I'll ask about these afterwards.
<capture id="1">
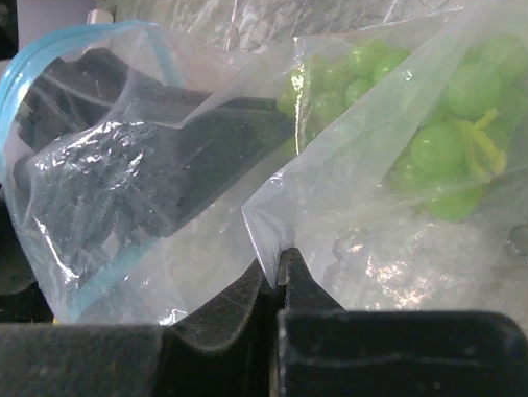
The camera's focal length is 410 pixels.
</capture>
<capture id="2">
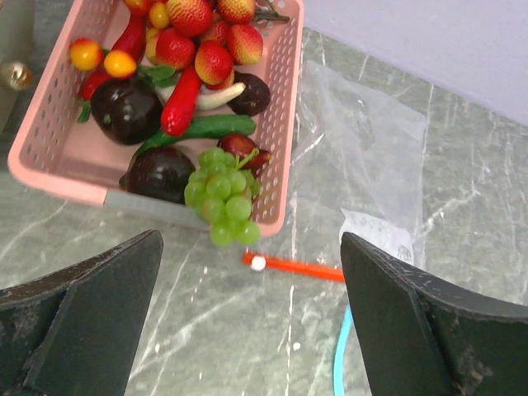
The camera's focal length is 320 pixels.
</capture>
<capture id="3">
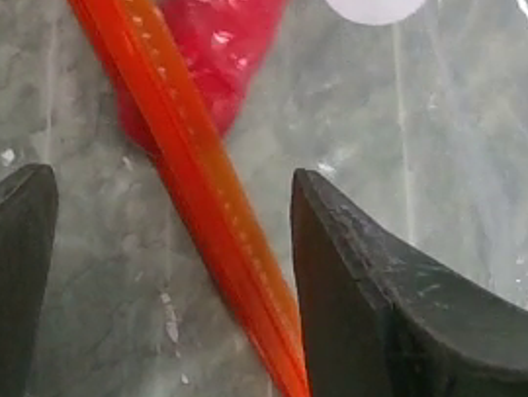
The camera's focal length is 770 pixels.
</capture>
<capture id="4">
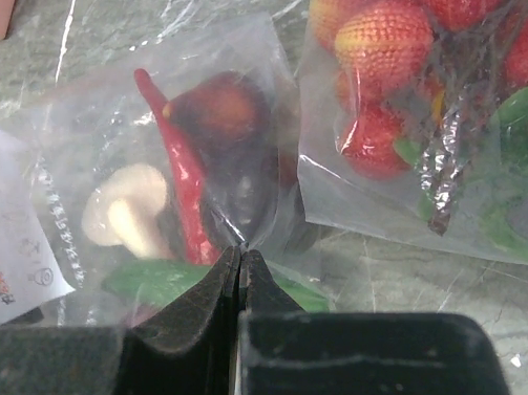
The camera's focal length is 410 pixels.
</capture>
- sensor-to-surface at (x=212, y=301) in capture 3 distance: 7.0 inches
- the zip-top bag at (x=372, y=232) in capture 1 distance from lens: 8.0 inches
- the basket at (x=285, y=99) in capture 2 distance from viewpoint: 13.4 inches
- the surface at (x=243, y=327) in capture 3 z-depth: 7.2 inches
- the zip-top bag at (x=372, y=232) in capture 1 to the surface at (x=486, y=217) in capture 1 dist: 2.2 inches
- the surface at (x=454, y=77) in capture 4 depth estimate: 6.2 inches
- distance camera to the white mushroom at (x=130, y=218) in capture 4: 10.3 inches
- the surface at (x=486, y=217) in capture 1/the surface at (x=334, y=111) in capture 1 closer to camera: The surface at (x=486, y=217) in capture 1
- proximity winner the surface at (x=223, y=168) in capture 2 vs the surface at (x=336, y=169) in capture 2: The surface at (x=223, y=168) in capture 2
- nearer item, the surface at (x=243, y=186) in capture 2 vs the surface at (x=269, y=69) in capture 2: The surface at (x=243, y=186) in capture 2
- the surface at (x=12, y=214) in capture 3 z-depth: 4.7 inches
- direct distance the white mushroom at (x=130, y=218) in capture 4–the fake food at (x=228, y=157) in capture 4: 2.9 inches
